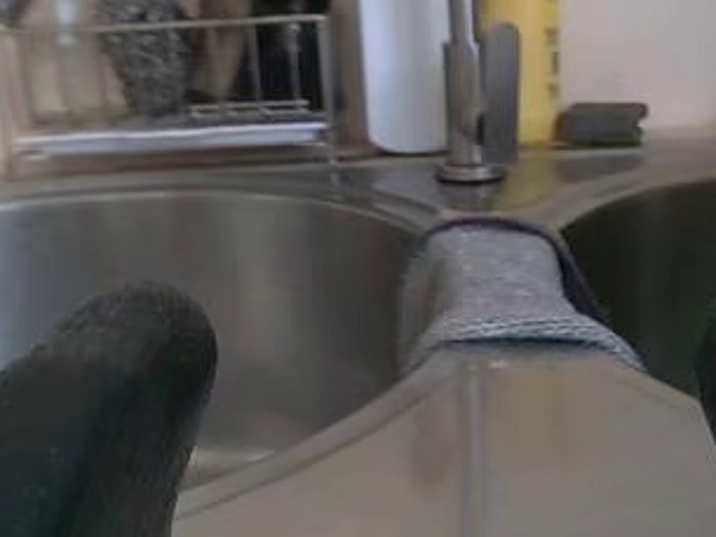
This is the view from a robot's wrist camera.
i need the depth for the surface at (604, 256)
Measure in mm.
465 mm.
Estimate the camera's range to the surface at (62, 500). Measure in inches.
2.6 in.
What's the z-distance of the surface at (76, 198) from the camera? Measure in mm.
548 mm.
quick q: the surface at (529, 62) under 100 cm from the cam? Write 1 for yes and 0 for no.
1
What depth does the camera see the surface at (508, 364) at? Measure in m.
0.286 m.
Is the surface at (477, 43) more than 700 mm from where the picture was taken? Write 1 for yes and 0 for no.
0
